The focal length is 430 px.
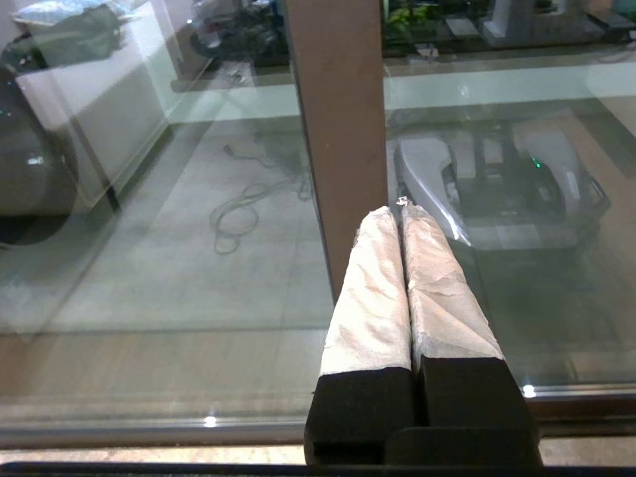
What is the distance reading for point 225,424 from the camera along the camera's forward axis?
979 mm

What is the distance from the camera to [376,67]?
35.3 centimetres

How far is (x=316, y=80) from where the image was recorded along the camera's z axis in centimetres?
36.6

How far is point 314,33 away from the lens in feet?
1.109

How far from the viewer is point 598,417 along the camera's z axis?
0.893 metres

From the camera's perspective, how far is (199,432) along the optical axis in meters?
0.996

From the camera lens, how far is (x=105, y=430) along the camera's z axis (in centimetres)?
105.0

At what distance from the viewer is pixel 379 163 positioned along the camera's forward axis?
0.421m
